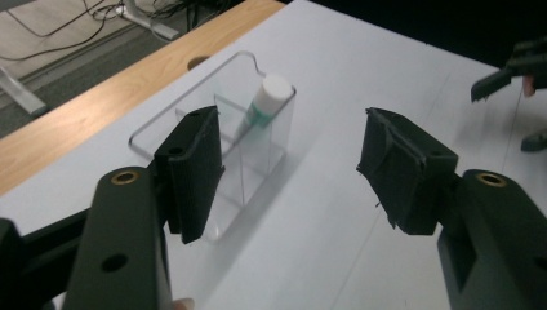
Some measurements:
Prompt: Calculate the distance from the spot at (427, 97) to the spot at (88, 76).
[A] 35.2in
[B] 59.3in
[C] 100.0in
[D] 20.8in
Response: B

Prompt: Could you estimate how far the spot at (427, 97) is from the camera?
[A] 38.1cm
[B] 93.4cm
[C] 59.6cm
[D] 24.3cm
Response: A

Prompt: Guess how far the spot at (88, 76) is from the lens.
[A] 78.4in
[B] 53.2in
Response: B

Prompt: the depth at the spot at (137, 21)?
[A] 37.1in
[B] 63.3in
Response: B

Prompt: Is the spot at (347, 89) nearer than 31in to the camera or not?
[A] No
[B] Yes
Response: B

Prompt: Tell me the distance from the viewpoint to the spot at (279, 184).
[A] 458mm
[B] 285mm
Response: B

